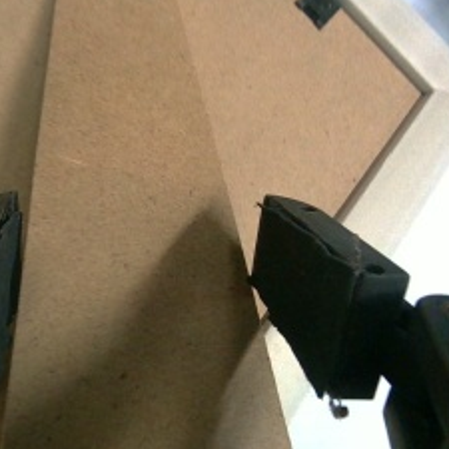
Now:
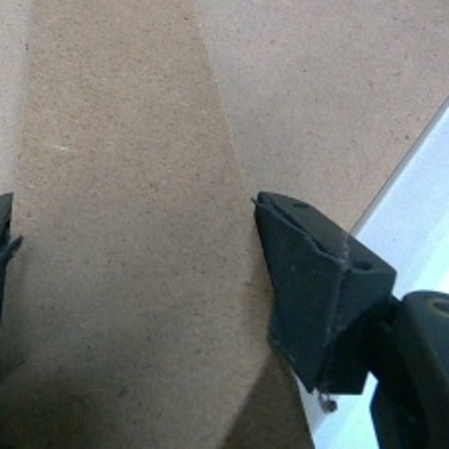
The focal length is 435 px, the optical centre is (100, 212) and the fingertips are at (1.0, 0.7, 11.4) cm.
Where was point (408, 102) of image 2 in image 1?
[354, 151]
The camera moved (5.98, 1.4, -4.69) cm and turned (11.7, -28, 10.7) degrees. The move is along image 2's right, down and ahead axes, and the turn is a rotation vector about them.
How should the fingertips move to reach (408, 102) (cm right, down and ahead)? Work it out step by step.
Match in image 1: (354, 151)
Lens distortion: small
Corrected for the turn = (354, 151) rotated by (-11.7, 28, -10.7) degrees = (762, 132)
Disparity in x = 762 - 408 = 354 px
Pixels from centre = 762 - 100 = 662 px
Depth = (focal length · move right - pixels from centre · move ahead) / disparity = (435 · 5.98 - 662 · (-4.69)) / 354 = (2601.3 - (-3104.78)) / 354 = 5706.08 / 354 = 16.1 cm
Right of the camera = (x - centre x) · depth / focal length = (408 - 100) · 16.1 / 435 = 11.4 cm
Down from the camera = (y - centre y) · depth / focal length = (102 - 212) · 16.1 / 435 = -4.1 cm
From the fingertips = (right, down, depth) - fingertips = (11.4, -4.1, 16.1) - (1.0, 0.7, 11.4) = (10.4, -4.8, 4.7) cm
Would the fingertips close on that exact spot? no
